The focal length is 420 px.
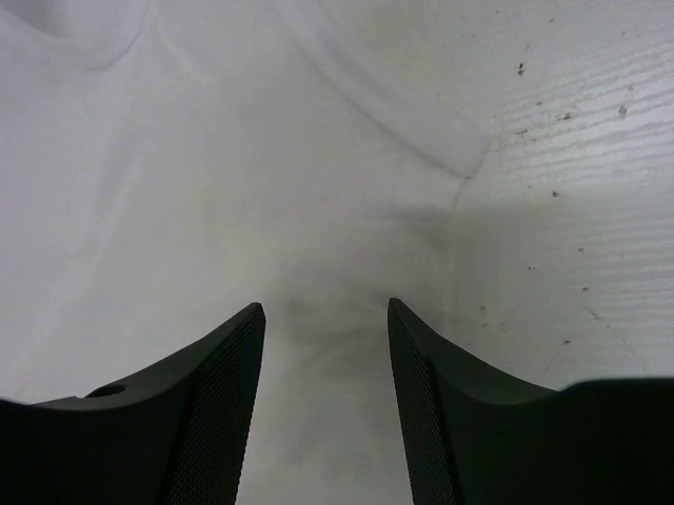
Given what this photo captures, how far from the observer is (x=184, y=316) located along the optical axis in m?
0.202

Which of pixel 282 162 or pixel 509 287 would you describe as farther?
pixel 282 162

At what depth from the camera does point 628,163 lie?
0.118 meters

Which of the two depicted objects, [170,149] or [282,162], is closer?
[282,162]

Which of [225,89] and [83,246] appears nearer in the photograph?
[225,89]

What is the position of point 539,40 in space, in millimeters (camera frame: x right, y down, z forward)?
(61, -65, 124)

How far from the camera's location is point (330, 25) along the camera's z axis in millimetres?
152

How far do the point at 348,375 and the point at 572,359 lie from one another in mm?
81

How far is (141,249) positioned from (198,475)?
6.09 inches

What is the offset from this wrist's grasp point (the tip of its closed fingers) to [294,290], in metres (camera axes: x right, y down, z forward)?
(-0.013, -0.005, 0.024)

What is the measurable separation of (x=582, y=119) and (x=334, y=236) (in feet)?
0.297

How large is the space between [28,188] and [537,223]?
27.8 centimetres

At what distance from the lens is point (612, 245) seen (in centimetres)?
12.2

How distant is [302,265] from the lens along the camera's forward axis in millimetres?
169

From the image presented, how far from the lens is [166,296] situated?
0.675 feet

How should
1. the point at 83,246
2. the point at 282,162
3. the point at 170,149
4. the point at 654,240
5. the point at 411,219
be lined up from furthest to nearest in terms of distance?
the point at 83,246 → the point at 170,149 → the point at 282,162 → the point at 411,219 → the point at 654,240

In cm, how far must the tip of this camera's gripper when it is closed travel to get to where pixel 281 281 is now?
3.3

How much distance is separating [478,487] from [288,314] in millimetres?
122

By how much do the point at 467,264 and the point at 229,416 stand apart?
0.292 ft

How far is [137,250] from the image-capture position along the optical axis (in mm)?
211

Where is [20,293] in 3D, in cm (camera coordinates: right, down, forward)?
(-20.6, 2.4, 26.5)

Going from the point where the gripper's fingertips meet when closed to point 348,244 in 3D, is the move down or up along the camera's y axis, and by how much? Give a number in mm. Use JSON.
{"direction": "up", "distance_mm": 24}

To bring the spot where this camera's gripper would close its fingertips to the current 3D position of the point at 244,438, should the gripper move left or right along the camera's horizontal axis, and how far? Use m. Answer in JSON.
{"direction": "left", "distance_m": 0.022}

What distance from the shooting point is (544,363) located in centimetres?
13.4

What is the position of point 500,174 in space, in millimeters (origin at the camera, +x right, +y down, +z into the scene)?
(52, -27, 133)

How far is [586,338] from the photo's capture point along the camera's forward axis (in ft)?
0.420

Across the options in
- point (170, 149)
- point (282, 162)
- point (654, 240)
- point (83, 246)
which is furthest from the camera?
point (83, 246)
